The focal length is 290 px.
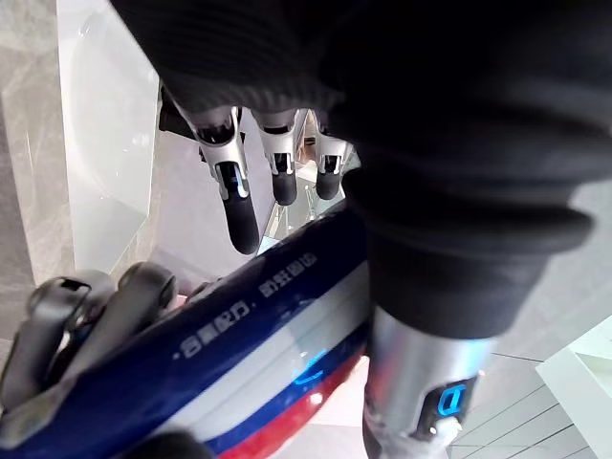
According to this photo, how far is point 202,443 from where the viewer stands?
0.189 feet

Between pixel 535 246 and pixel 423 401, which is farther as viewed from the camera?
pixel 423 401

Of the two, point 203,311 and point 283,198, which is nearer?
point 203,311

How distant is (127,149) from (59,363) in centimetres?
59.2

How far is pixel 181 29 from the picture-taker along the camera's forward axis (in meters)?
0.061

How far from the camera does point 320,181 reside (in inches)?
7.33

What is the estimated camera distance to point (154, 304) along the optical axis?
7.4 cm

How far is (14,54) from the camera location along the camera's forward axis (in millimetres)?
187

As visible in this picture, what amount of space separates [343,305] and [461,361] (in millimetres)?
30

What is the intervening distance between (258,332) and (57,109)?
1.021 feet

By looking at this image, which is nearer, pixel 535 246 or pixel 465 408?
pixel 535 246

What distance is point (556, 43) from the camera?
3.8 cm

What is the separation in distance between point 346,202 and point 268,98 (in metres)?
0.034

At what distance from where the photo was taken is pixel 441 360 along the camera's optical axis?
6.7 centimetres

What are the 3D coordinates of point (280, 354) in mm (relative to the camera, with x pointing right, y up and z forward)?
(-7, -25, 63)

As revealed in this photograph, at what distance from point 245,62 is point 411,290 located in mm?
61

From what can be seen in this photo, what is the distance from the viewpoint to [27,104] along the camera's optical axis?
0.212m

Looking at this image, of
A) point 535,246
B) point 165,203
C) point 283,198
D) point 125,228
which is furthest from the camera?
point 165,203

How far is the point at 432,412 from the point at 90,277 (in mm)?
93

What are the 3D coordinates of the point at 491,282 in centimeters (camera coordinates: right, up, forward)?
(3.3, -0.8, 5.5)

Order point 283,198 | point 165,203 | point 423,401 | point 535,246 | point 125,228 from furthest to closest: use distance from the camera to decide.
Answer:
point 165,203 > point 125,228 > point 283,198 > point 423,401 > point 535,246

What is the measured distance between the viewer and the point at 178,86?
0.264 feet

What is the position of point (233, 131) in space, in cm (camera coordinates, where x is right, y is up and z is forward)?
(-3.5, 4.8, 12.9)
